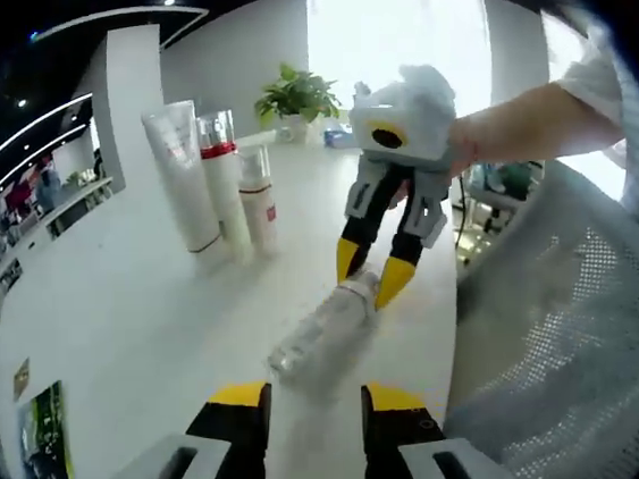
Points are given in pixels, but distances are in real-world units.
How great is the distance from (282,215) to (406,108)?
0.836 feet

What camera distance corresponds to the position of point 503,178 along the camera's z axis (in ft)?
3.900

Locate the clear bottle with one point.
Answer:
(324, 329)

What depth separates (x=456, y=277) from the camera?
24.3cm

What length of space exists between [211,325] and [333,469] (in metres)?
0.155

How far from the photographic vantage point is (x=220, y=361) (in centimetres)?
15.8

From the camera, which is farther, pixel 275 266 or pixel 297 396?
pixel 275 266

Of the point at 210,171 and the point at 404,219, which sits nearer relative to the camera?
the point at 404,219

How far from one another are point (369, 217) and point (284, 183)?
0.319m

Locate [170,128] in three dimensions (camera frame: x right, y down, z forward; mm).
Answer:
(-131, -106, 170)

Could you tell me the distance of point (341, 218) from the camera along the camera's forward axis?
34.4cm

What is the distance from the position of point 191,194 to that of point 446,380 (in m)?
0.271

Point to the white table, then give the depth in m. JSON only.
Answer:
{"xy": [136, 332], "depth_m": 0.178}

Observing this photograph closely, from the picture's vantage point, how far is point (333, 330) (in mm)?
155

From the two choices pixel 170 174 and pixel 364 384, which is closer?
pixel 364 384

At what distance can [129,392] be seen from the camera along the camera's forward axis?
0.401 ft

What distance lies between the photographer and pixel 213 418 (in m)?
0.053

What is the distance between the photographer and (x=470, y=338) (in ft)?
0.529

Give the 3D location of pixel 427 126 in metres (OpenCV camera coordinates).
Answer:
(0.075, -0.082, 0.144)
